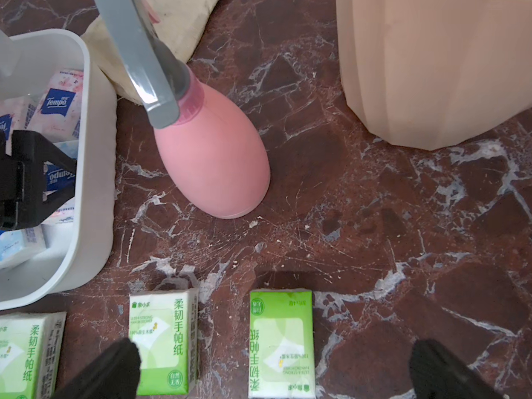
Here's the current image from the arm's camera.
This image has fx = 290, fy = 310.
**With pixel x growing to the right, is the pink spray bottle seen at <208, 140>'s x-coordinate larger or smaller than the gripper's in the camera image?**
smaller

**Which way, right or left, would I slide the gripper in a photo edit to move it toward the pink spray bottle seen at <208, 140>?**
left

